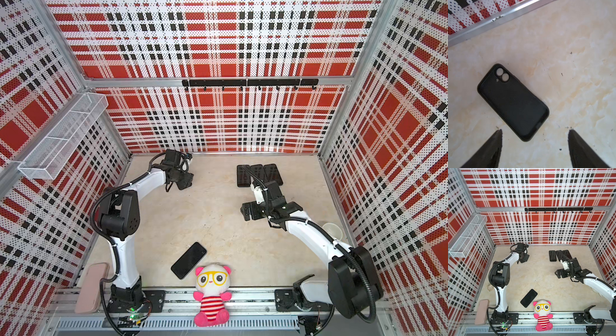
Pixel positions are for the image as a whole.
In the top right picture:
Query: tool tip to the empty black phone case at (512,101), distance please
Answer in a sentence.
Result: I'd put it at 119 millimetres.
